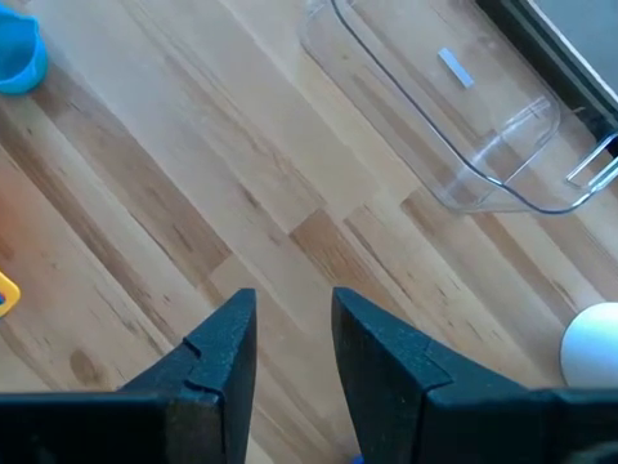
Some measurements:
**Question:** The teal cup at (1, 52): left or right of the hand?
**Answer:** left

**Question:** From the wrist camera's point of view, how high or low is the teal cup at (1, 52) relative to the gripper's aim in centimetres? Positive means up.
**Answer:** 7.6

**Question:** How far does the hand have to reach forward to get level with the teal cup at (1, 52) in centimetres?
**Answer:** 27.9

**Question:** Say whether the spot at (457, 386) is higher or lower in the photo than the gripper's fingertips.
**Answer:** lower

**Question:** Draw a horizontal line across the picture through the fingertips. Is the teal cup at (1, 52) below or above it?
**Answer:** above

